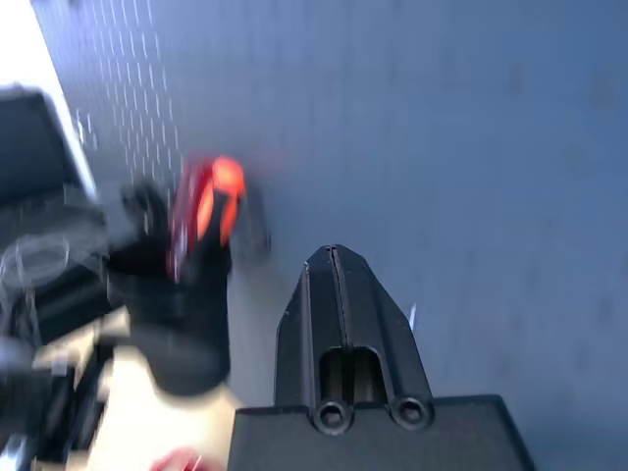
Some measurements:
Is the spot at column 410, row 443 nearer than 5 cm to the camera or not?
No
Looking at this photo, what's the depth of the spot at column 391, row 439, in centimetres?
6.6 cm
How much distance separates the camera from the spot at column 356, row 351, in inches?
3.5 in
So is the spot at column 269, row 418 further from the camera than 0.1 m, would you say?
No
